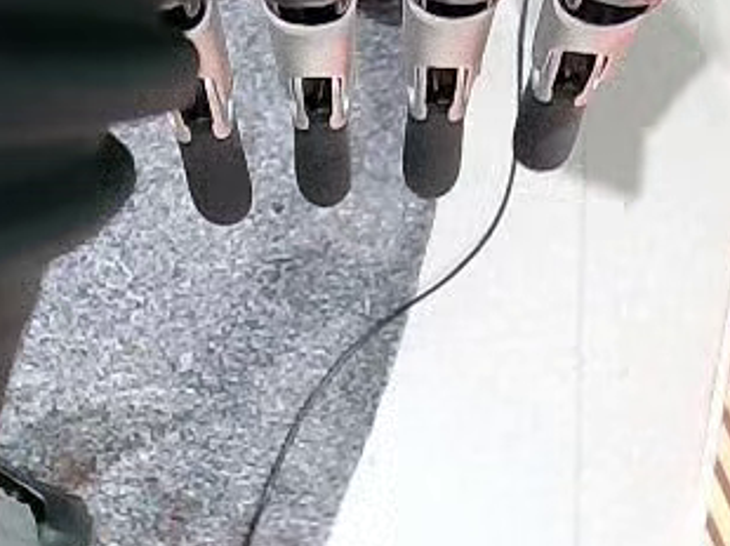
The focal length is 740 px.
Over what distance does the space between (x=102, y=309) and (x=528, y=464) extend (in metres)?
0.438

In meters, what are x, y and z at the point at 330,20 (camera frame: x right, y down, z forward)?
(-0.006, -0.041, 0.130)

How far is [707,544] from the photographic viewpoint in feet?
2.733

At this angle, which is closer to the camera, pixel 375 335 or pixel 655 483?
pixel 375 335

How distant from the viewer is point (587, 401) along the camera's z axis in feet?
2.621

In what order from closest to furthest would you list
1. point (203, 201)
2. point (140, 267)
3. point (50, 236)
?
point (50, 236)
point (203, 201)
point (140, 267)

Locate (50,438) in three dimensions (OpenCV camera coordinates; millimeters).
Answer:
(-229, 123, 538)

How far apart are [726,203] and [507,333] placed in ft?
1.361

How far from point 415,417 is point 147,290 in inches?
10.62

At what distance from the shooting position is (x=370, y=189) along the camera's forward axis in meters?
0.719

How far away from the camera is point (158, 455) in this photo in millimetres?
570

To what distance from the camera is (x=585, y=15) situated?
0.132 metres

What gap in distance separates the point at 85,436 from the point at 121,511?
6.3 cm

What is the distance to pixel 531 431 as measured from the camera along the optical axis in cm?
75.3

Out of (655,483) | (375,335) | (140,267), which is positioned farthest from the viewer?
(655,483)

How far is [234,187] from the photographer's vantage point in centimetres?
16.5

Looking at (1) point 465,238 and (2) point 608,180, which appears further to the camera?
(2) point 608,180

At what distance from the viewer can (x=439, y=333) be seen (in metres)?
0.726

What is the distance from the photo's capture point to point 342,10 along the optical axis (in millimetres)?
129

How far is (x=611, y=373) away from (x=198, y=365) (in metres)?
0.467

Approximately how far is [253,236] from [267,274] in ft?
0.113

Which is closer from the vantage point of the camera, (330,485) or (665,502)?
(330,485)

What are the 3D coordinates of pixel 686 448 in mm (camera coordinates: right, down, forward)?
(375, 206, 854)
